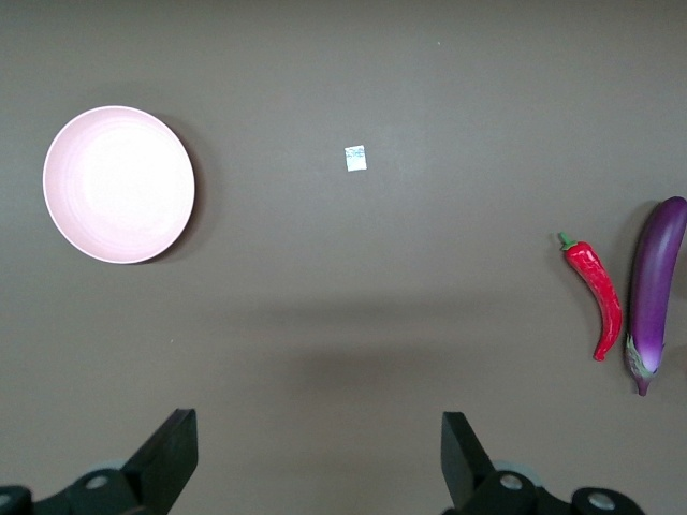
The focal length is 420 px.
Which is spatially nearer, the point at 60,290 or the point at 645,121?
the point at 645,121

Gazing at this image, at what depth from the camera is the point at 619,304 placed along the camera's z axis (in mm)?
534

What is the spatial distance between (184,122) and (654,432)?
0.744 metres

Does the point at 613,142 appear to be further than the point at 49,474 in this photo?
No

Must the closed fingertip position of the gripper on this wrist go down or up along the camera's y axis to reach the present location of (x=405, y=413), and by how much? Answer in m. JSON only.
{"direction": "down", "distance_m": 0.144}

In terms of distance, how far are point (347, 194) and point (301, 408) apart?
0.976 ft

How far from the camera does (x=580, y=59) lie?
50.2 centimetres

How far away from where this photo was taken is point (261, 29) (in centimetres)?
51.6

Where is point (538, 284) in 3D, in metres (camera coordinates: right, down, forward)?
(0.248, 0.029, 0.537)

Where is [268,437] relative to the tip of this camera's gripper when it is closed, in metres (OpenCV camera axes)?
(-0.099, 0.183, 0.416)

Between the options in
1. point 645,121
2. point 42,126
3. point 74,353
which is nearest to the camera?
point 645,121

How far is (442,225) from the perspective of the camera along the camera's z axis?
534 mm

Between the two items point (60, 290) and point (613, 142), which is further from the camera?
point (60, 290)

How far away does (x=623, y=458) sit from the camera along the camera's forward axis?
1.831 ft

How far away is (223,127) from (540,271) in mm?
448

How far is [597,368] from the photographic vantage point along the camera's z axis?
54.6 centimetres

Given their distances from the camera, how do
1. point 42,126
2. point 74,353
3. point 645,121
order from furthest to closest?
point 74,353 → point 42,126 → point 645,121

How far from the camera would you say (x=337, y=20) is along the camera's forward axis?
0.510 meters

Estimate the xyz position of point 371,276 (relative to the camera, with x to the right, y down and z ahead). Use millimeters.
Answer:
(33, 18, 546)

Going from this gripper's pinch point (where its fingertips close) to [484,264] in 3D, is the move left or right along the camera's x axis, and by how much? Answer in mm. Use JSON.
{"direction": "right", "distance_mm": 188}

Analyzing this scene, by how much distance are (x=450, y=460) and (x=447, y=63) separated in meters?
0.494

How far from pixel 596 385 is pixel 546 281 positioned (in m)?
0.158

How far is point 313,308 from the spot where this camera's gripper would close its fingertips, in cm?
39.2

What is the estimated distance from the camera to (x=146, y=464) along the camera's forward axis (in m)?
0.115

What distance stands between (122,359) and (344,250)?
0.346 metres

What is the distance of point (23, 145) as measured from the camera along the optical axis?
1.798 ft

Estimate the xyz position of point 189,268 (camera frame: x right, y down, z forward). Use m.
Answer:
(-0.211, 0.009, 0.557)
